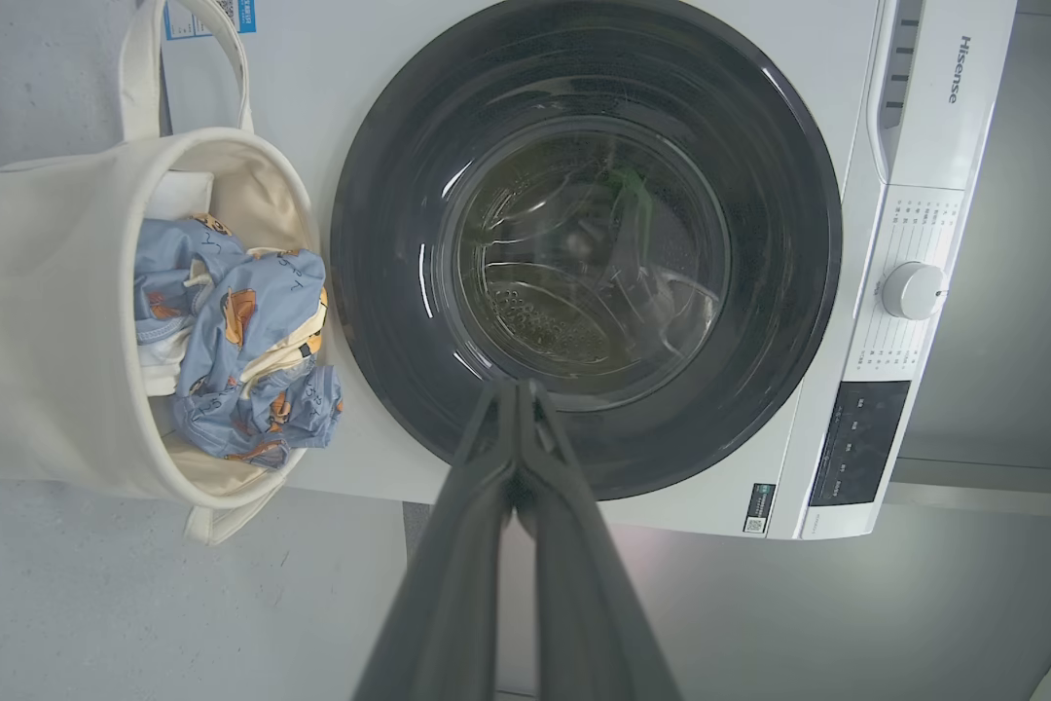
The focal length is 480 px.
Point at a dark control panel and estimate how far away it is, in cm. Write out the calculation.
Position in the image: (857, 443)
Edge pixels: (827, 435), (890, 451)
Span in pixels = √((890 - 827)² + (451 - 435)²) = 65 px
Actual span ≈ 7.7 cm
Distance from the camera = focal length · actual span / span in pixels = 480 · 7.7 / 65 = 56.9 cm
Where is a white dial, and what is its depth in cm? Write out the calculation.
Position in the image: (913, 289)
Edge pixels: (903, 317), (917, 261)
Span in pixels = √((917 - 903)² + (317 - 261)²) = 58 px
Actual span ≈ 5.8 cm
Distance from the camera = focal length · actual span / span in pixels = 480 · 5.8 / 58 = 48.0 cm
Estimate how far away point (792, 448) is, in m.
0.547
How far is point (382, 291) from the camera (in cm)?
49.5
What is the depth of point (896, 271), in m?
0.476
